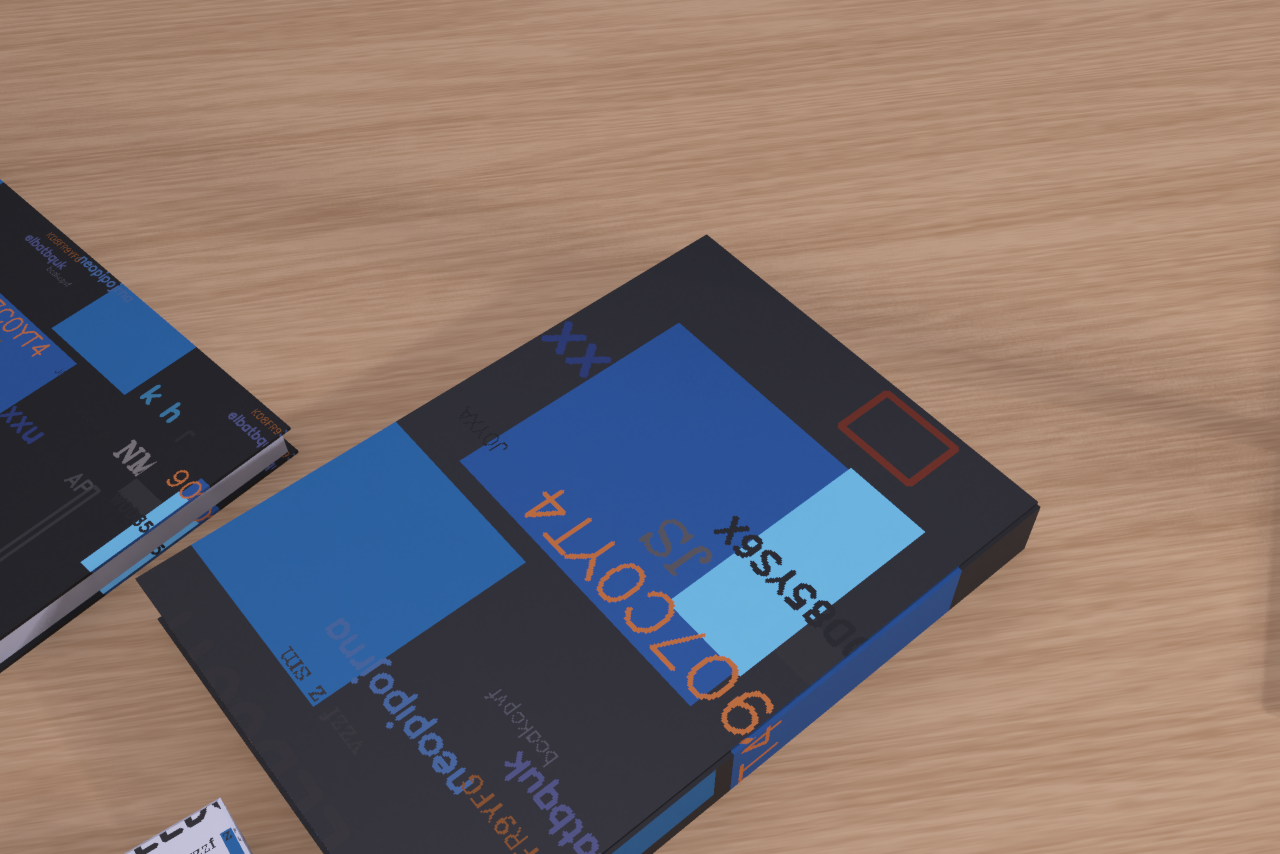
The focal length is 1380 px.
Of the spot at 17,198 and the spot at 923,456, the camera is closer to the spot at 923,456.
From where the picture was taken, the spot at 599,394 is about 13.5 inches away.
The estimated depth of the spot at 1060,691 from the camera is 12.3 inches.
